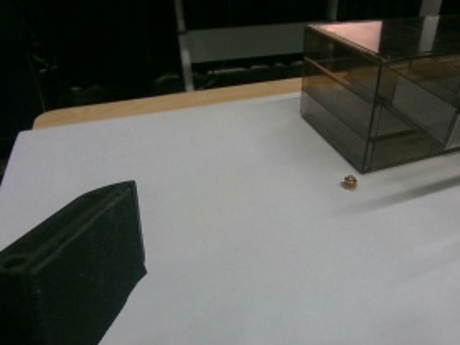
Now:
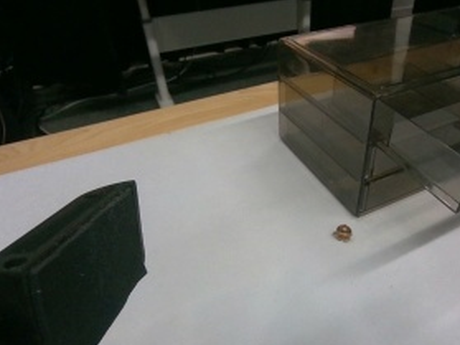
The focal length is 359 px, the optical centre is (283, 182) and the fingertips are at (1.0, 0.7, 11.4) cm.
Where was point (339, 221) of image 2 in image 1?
[347, 174]
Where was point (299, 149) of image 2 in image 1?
[317, 123]
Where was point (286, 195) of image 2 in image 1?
[301, 154]
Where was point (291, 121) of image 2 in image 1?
[311, 97]
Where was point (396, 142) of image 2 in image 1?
[398, 103]
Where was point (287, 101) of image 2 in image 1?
[309, 77]
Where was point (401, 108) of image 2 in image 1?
[404, 75]
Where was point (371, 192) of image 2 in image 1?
[376, 151]
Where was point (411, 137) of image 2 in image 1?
[410, 100]
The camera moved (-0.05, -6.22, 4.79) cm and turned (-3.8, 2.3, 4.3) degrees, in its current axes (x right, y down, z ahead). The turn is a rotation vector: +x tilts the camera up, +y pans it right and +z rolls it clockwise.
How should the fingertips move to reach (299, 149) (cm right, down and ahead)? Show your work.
In image 1: (317, 123)
Lens distortion: small
Corrected for the turn = (317, 123) rotated by (3.8, -2.3, -4.3) degrees = (297, 97)
Shift in y = 97 − 149 = -52 px
Pixels from centre = 97 − 182 = -85 px
Depth = (focal length × move down − pixels from centre × move ahead) / shift = (359 × (-6.22) − (-85) × 4.79) / (-52) = (-2232.98 − (-407.15)) / (-52) = -1825.83 / (-52) = 35.1 cm
Right of the camera = (x − centre x) × depth / focal length = (299 − 283) × 35.1 / 359 = 1.6 cm
Down from the camera = (y − centre y) × depth / focal length = (149 − 182) × 35.1 / 359 = -3.2 cm
Offset = (right, down, depth) − fingertips = (1.6, -3.2, 35.1) − (1.0, 0.7, 11.4) = (0.6, -3.9, 23.7) cm
Between the fingers? no
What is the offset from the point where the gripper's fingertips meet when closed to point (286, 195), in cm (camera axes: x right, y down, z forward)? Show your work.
In image 1: (301, 154)
Lens distortion: small
Corrected for the turn = (301, 154) rotated by (3.8, -2.3, -4.3) degrees = (284, 129)
Shift in y = 129 − 195 = -66 px
Pixels from centre = 129 − 182 = -53 px
Depth = (focal length × move down − pixels from centre × move ahead) / shift = (359 × (-6.22) − (-53) × 4.79) / (-66) = (-2232.98 − (-253.87)) / (-66) = -1979.11 / (-66) = 30.0 cm
Right of the camera = (x − centre x) × depth / focal length = (286 − 283) × 30.0 / 359 = 0.3 cm
Down from the camera = (y − centre y) × depth / focal length = (195 − 182) × 30.0 / 359 = 1.1 cm
Offset = (right, down, depth) − fingertips = (0.3, 1.1, 30.0) − (1.0, 0.7, 11.4) = (-0.7, 0.4, 18.6) cm
Between the fingers? no
